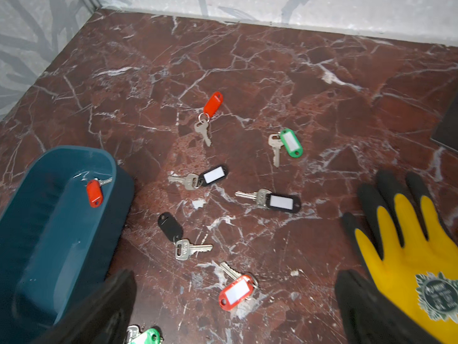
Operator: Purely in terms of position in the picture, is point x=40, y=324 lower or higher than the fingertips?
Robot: lower
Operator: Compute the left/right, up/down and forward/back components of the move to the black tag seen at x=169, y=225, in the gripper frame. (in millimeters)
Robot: 98 mm to the left, 137 mm down, 176 mm forward
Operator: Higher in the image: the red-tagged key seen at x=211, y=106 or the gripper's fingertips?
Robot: the red-tagged key seen at x=211, y=106
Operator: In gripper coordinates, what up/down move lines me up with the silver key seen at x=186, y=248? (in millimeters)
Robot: 152 mm down
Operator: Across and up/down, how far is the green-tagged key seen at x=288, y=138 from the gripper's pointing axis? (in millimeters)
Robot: 82 mm to the right, 36 mm down
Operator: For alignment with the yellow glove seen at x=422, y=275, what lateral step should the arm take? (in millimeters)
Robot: 190 mm to the right
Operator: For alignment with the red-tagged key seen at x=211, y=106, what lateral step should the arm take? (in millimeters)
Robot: 44 mm to the left
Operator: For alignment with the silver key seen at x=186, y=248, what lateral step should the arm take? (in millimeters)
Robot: 70 mm to the left
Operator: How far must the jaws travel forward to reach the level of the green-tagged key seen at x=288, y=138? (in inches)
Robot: 9.7 in
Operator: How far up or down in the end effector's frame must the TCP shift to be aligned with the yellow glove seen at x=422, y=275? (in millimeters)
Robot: 108 mm down
